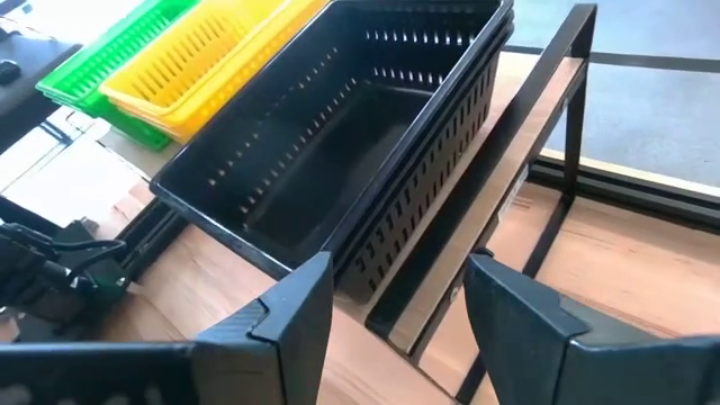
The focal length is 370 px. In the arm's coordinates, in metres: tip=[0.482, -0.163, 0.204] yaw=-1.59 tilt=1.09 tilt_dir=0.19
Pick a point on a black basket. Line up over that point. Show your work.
Black basket: pixel (311, 172)
Going straight down, the gripper lands at: (488, 402)
Gap right in the picture ≈ -0.064 m
Gap up in the picture ≈ 0.099 m
Picture right, in the arm's axes = (cos(yaw), sin(yaw)) = (cos(-1.59), sin(-1.59)) = (-0.019, -1.000)
Picture up, in the arm's axes = (-sin(yaw), cos(yaw)) = (1.000, -0.019)
Move = gap right × picture right + gap up × picture up = -0.064 × (-0.019, -1.000) + 0.099 × (1.000, -0.019) = (0.100, 0.062) m
Goal = tip + move = (0.482, -0.163) + (0.100, 0.062) = (0.582, -0.101) m
Length of the move = √(0.100² + 0.062²) = 0.118 m
Lined up before the move (within 0.02 m)? 0.118 ≥ 0.02, so no
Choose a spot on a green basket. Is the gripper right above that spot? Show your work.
Green basket: pixel (71, 84)
Going straight down, the gripper lands at: (488, 402)
Gap right in the picture ≈ -0.305 m
Gap up in the picture ≈ 0.245 m
Picture right, in the arm's axes = (cos(yaw), sin(yaw)) = (cos(-1.59), sin(-1.59)) = (-0.019, -1.000)
Picture up, in the arm's axes = (-sin(yaw), cos(yaw)) = (1.000, -0.019)
Move = gap right × picture right + gap up × picture up = -0.305 × (-0.019, -1.000) + 0.245 × (1.000, -0.019) = (0.251, 0.300) m
Goal = tip + move = (0.482, -0.163) + (0.251, 0.300) = (0.733, 0.137) m
Length of the move = √(0.251² + 0.300²) = 0.391 m
Lined up (within 0.02 m)? 0.391 ≥ 0.02, so no
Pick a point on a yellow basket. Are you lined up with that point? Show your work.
Yellow basket: pixel (188, 72)
Going straight down, the gripper lands at: (488, 402)
Gap right in the picture ≈ -0.173 m
Gap up in the picture ≈ 0.219 m
Picture right, in the arm's axes = (cos(yaw), sin(yaw)) = (cos(-1.59), sin(-1.59)) = (-0.019, -1.000)
Picture up, in the arm's axes = (-sin(yaw), cos(yaw)) = (1.000, -0.019)
Move = gap right × picture right + gap up × picture up = -0.173 × (-0.019, -1.000) + 0.219 × (1.000, -0.019) = (0.222, 0.169) m
Goal = tip + move = (0.482, -0.163) + (0.222, 0.169) = (0.704, 0.006) m
Length of the move = √(0.222² + 0.169²) = 0.279 m
Lined up (within 0.02 m)? 0.279 ≥ 0.02, so no
